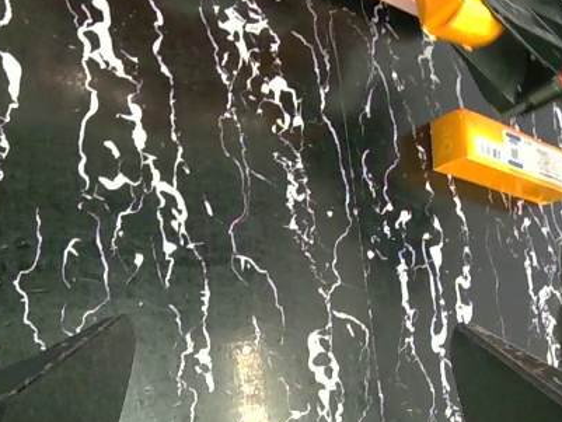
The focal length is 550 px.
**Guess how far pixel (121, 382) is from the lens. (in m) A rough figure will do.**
Roughly 0.14 meters.

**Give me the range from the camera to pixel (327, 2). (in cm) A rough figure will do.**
Somewhere near 47 centimeters.

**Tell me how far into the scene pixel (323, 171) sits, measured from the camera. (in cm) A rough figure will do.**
It's about 42 centimeters away.

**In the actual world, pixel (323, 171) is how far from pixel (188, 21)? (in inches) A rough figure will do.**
I'd say 6 inches.

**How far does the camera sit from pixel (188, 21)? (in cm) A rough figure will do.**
It's about 39 centimeters away.

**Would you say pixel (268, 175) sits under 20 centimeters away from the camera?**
No

